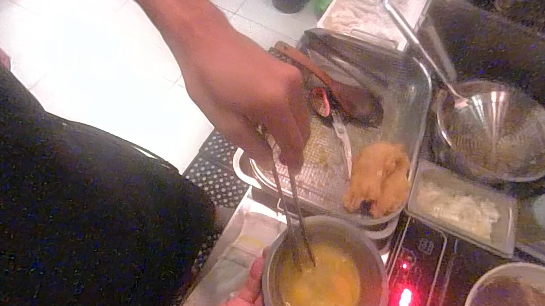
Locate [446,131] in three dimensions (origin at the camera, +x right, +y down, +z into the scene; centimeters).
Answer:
(31.7, -3.9, 55.0)

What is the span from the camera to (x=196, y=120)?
0.462 m

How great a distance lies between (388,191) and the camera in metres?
0.492

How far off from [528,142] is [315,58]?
40.9cm

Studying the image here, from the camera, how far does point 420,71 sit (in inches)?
24.54

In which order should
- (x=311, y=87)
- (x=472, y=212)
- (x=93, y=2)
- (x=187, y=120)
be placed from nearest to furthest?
(x=93, y=2), (x=187, y=120), (x=472, y=212), (x=311, y=87)

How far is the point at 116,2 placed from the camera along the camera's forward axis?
1.090 feet

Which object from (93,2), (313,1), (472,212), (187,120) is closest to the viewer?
(93,2)

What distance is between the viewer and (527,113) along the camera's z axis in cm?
48.9

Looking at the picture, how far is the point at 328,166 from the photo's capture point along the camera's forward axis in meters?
0.582

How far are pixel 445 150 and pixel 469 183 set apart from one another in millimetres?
67

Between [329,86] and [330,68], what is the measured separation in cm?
4.2

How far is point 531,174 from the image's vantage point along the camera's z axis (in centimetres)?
48.7

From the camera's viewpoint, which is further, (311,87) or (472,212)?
(311,87)

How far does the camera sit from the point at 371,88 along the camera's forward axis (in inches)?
26.04

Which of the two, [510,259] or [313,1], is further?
[313,1]

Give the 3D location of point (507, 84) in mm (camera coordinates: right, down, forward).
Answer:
(391, -114, 504)

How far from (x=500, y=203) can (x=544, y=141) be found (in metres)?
0.117

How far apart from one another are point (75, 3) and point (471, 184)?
626mm

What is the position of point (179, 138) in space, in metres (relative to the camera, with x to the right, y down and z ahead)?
(-0.144, -0.022, 0.468)

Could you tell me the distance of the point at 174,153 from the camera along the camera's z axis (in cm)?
47.3

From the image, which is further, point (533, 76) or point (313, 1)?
point (313, 1)

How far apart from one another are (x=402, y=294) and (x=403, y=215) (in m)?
0.116
